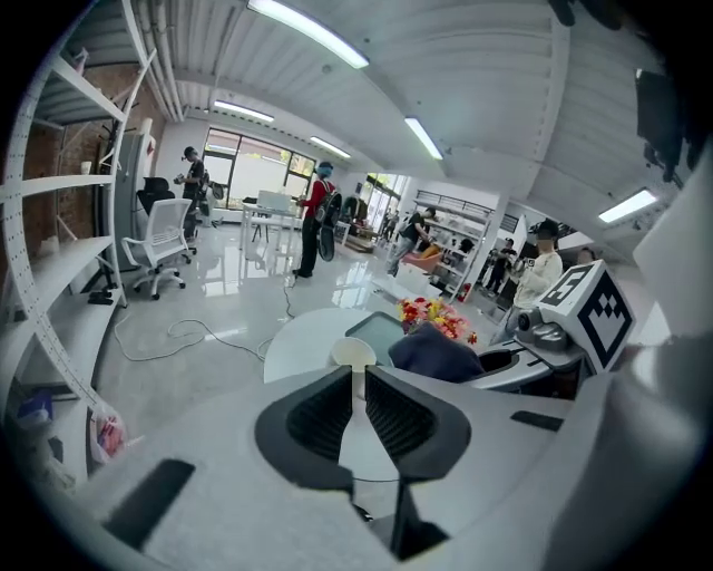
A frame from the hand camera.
Input: From the cloth at column 438, row 350, how far is the spot at column 272, row 269? A rough figure will do. Answer in a sentence.
Output: In the real scene, the cloth at column 438, row 350 and the spot at column 272, row 269 are separated by 2.4 meters, point to point.
Input: distance camera the spot at column 323, row 132
A rough figure will do. Answer in a sentence.
Output: From the lens, the spot at column 323, row 132 is about 3.0 meters away.
Input: Judging by depth only, is the spot at column 389, row 400 nearer to the viewer than the cloth at column 438, row 350? Yes or no?
Output: Yes.
Input: Determine whether the mug at column 355, row 352 or the spot at column 272, row 269 is closer to the camera. Answer in a sentence.
Output: The mug at column 355, row 352 and the spot at column 272, row 269 differ in depth, and the closer of them is the mug at column 355, row 352.
Input: Seen from the camera, which is farther off, the spot at column 287, row 138 or the spot at column 271, row 298? Answer in a sentence.
Output: Between the spot at column 287, row 138 and the spot at column 271, row 298, the object deeper in the scene is the spot at column 287, row 138.
Input: What's nearer the camera in this picture, the spot at column 489, row 283 or the spot at column 234, row 306? Answer in a sentence.
Output: Between the spot at column 489, row 283 and the spot at column 234, row 306, the one more in the foreground is the spot at column 234, row 306.
